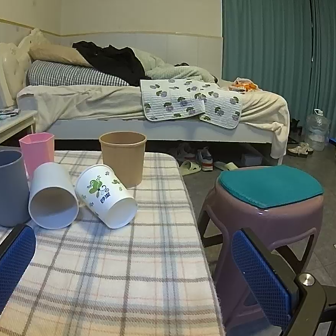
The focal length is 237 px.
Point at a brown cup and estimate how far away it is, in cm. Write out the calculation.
Position in the image: (123, 156)
Endpoints: (102, 159), (144, 159)
Span in the image = 144 - 102 = 42 px
True span ≈ 7.5 cm
Depth = focal length × true span / span in the image = 237 × 7.5 / 42 = 42.3 cm
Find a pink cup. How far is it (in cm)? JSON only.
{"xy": [37, 151], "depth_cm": 39.5}
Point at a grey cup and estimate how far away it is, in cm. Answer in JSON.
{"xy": [5, 187], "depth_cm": 28.4}
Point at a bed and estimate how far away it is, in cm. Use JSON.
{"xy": [154, 104], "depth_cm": 144.5}
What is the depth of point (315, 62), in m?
2.533
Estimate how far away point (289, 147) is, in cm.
210.0
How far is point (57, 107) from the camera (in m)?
1.474
